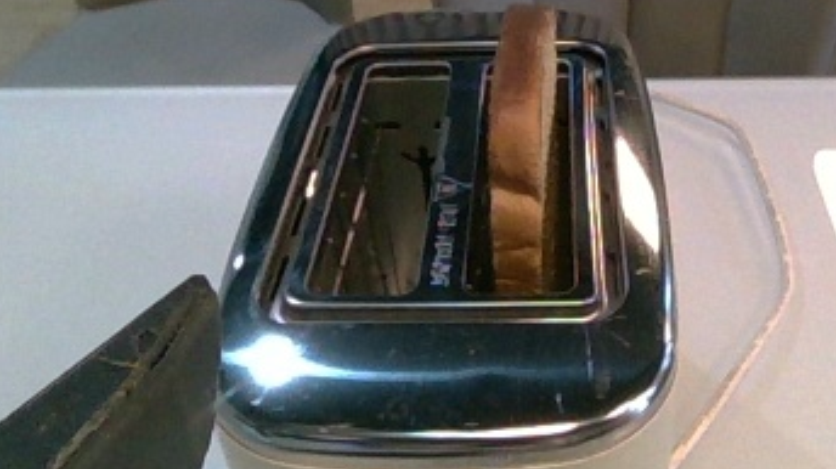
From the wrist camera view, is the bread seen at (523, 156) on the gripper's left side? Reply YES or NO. YES
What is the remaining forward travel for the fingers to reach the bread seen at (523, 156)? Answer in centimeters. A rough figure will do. 20cm
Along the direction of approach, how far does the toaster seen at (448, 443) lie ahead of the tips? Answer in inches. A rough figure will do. 4in
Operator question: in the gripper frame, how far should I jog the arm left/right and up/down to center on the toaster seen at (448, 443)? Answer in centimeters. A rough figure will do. left by 3cm, then down by 15cm
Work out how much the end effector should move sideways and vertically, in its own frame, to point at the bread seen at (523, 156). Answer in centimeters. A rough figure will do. left by 1cm, then down by 11cm
